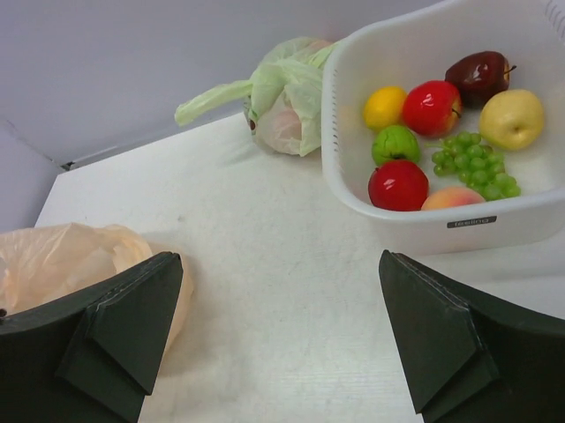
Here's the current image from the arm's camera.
Determine whether the yellow lemon is wider than 100 millimeters. Write 1 for yes and 0 for no.
0
Is the red fruit seen at (399, 185) nearer to the camera than the yellow lemon, or the other way round?
That's the red fruit.
What's the depth to the plastic bag seen at (48, 263)?
It's 499 millimeters away.
